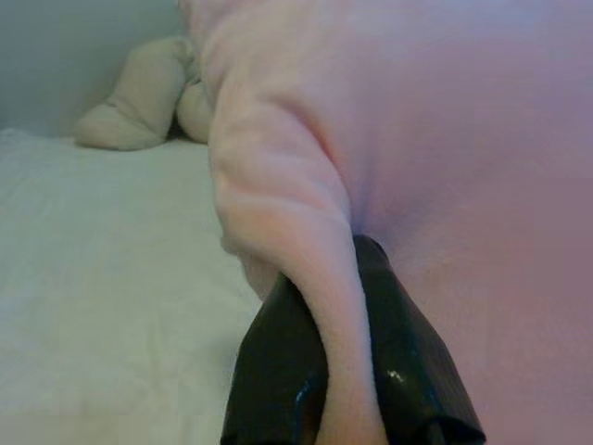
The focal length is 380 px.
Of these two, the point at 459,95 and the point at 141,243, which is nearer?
the point at 459,95

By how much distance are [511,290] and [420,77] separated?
62 millimetres

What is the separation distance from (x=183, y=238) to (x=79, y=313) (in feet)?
0.677

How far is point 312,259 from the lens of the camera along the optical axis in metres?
0.064

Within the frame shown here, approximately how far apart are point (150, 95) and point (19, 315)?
28.05 inches

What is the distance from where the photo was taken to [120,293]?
1.548 feet

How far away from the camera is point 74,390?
0.343 meters

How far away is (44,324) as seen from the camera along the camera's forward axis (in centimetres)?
41.4

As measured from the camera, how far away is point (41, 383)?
346 millimetres

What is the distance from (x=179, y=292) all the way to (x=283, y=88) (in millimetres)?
432

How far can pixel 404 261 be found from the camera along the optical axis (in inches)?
3.93

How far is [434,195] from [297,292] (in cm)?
5.3

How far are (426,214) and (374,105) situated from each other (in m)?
0.032

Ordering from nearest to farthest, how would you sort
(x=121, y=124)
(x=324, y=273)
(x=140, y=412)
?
(x=324, y=273)
(x=140, y=412)
(x=121, y=124)

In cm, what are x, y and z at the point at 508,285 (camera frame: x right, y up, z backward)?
(5.5, -1.6, -9.8)

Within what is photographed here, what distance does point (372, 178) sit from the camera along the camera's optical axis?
98 mm

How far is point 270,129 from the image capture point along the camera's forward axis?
0.310 ft

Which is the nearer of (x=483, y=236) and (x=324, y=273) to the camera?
(x=324, y=273)

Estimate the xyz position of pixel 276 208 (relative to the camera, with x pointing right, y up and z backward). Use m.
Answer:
(-0.004, 0.003, -0.074)

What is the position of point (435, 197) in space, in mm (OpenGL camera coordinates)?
(36, 7, -99)

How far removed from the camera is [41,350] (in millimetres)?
379

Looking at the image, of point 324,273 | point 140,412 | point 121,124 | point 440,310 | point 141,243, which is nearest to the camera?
point 324,273

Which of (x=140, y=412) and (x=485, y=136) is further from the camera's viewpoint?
(x=140, y=412)
